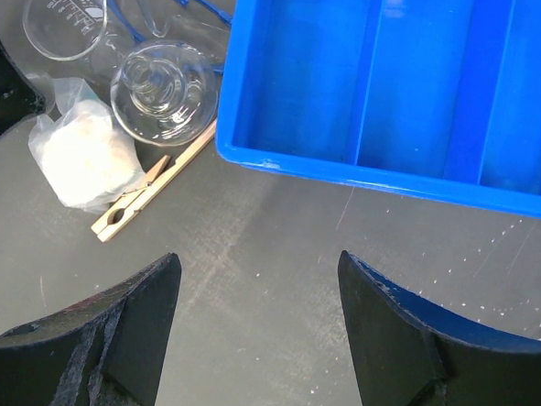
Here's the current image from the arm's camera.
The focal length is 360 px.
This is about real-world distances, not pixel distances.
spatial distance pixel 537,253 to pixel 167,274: 313 mm
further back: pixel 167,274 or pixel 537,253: pixel 537,253
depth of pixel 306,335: 305 mm
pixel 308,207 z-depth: 305 mm
